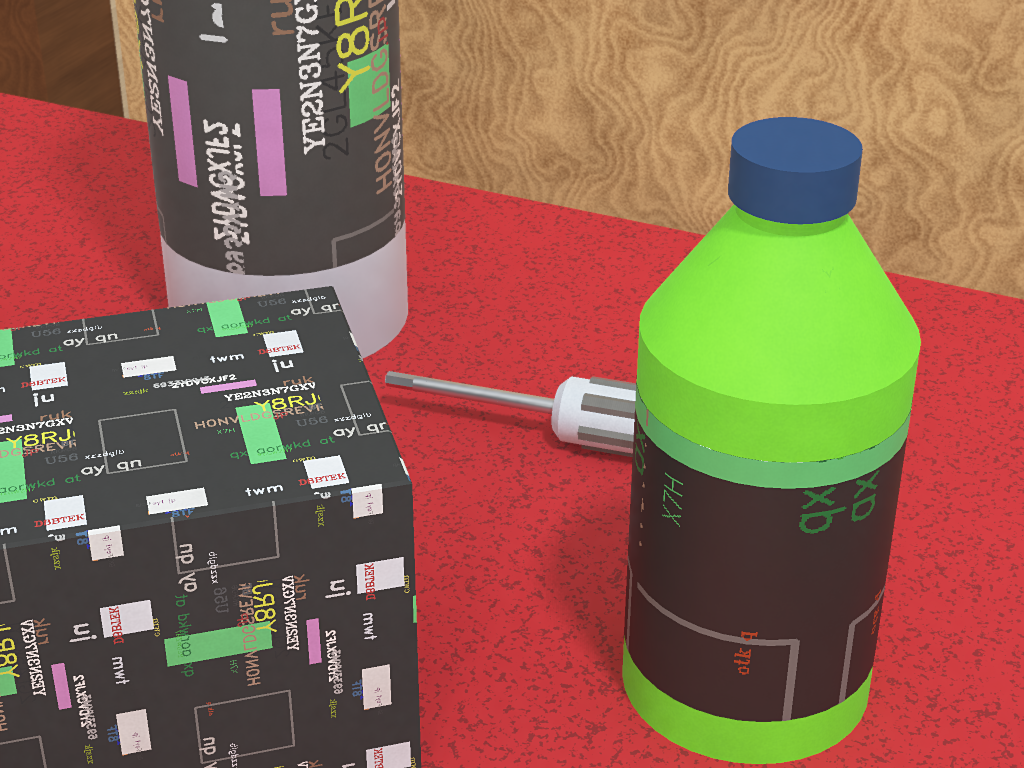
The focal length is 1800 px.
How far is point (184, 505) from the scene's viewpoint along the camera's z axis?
16.06 inches

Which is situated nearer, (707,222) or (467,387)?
(467,387)

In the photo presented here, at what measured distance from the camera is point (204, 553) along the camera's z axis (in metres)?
0.411

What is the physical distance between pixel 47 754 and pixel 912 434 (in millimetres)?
309

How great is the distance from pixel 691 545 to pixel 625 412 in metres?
0.138

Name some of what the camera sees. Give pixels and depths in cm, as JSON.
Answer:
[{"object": "screwdriver", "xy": [572, 411], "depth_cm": 58.4}]

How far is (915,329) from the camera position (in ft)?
1.436

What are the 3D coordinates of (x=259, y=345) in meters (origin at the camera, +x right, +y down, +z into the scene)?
(-0.065, -0.010, 0.467)

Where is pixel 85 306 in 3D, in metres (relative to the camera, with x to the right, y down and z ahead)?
(-0.159, -0.029, 0.674)

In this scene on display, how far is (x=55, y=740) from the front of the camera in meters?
0.428

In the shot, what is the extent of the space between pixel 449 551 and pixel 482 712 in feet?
0.235

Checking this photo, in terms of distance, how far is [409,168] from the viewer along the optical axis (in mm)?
1001

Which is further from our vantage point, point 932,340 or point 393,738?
point 932,340

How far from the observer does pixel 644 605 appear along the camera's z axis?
0.469m

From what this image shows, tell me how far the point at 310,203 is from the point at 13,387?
0.173 meters

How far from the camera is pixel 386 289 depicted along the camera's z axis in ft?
2.101

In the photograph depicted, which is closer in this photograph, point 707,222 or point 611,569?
point 611,569

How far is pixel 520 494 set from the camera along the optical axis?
1.886 feet
